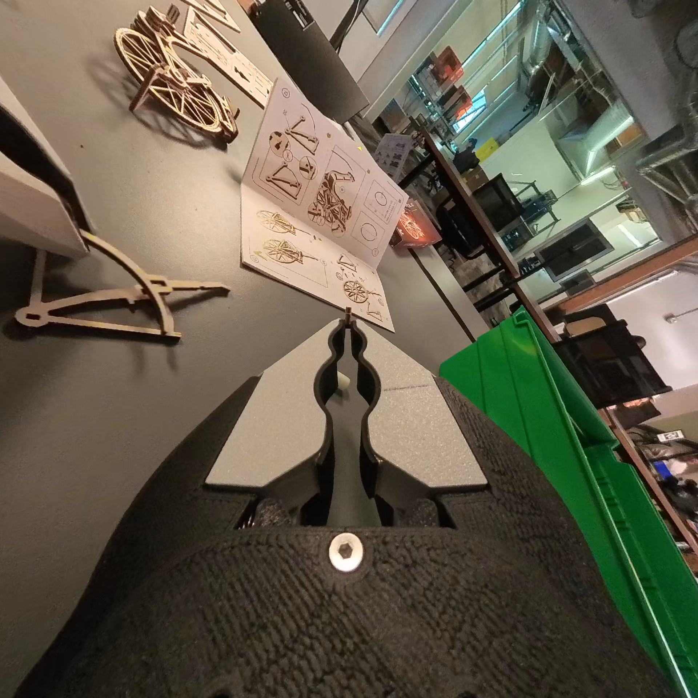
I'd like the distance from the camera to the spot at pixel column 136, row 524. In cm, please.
5.8 cm
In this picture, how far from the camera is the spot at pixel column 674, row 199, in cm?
416.1 cm
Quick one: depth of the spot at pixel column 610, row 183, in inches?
193.6 in
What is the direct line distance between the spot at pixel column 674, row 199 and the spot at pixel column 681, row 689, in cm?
648.9 cm
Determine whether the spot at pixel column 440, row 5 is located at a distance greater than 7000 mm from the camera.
No
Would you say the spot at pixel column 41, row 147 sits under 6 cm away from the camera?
No
